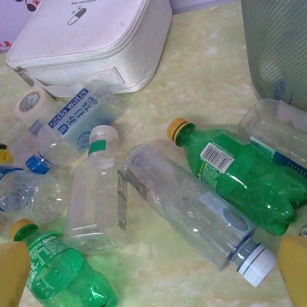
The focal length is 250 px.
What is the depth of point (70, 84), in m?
0.406
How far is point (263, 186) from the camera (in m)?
0.215
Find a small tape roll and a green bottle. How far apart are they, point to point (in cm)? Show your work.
Small tape roll: pixel (31, 102), depth: about 44.0 cm
Green bottle: pixel (242, 173), depth: about 22.5 cm
Gap across the image: about 31.2 cm
Depth gap = 44.0 - 22.5 = 21.5 cm
Total distance = sqrt(gap across the image^2 + depth gap^2) = sqrt(31.2^2 + 21.5^2) = 37.9 cm
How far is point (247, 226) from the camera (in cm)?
21.1
